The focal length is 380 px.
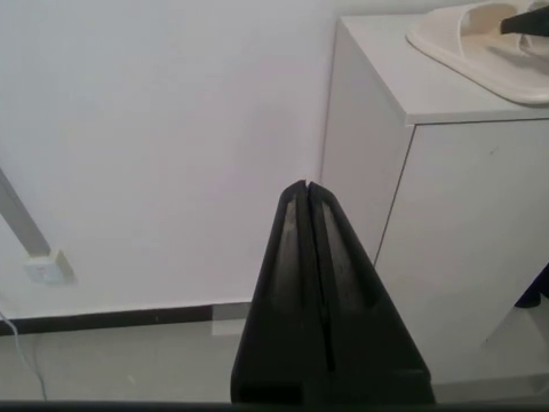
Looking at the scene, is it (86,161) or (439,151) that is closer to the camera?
(439,151)

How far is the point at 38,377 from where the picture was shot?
764 mm

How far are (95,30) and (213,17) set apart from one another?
0.141 metres

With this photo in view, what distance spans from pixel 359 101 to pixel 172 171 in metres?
0.325

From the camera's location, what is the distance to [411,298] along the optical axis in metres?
0.455

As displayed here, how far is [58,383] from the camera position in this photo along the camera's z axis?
75.8cm

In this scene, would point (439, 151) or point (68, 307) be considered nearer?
point (439, 151)

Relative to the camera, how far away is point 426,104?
0.282 meters

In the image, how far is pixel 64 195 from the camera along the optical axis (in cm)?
59.2

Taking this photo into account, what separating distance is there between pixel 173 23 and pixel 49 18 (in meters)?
0.140

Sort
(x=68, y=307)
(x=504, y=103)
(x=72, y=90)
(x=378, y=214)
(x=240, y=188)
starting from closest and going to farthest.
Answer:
(x=504, y=103) → (x=378, y=214) → (x=72, y=90) → (x=240, y=188) → (x=68, y=307)

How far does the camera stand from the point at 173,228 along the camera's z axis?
665mm

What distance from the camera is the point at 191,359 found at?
2.634ft

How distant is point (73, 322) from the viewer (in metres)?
0.803

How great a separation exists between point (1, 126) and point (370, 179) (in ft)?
1.625

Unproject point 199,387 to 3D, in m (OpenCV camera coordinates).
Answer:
(-0.158, 0.379, 0.769)

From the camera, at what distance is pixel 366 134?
374mm

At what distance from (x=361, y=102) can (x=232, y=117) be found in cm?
22.0

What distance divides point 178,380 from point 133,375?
9.7 centimetres

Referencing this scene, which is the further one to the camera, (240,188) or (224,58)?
(240,188)

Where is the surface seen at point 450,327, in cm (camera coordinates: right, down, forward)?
(25.3, 17.6, 53.1)

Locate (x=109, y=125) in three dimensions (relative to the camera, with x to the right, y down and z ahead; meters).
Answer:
(-0.234, -0.114, 0.525)

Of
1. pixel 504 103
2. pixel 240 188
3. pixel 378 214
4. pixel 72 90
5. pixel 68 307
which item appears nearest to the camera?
pixel 504 103
